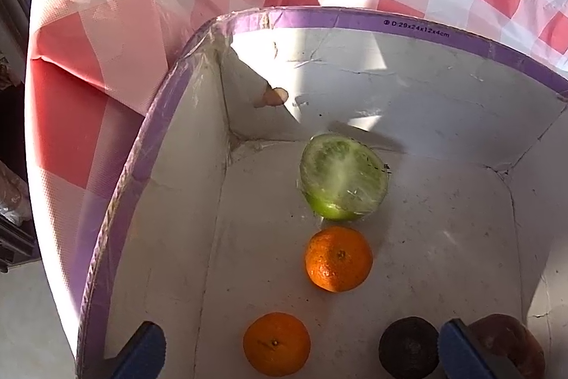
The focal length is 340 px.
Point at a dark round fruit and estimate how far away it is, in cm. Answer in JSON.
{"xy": [408, 343], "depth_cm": 18.5}
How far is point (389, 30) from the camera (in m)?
0.164
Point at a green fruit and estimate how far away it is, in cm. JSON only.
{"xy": [342, 176], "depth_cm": 21.3}
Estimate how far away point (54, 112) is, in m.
0.084
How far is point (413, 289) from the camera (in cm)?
22.2
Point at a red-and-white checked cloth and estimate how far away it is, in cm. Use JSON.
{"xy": [118, 4], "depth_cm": 9.4}
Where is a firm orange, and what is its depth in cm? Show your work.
Position in the image: (338, 259)
Edges: (306, 272), (368, 245)
Span in pixels = √((368 - 306)² + (272 - 245)²) = 68 px
Physical span ≈ 4.1 cm
Distance from the camera = focal length · physical span / span in pixels = 340 · 4.1 / 68 = 20.5 cm
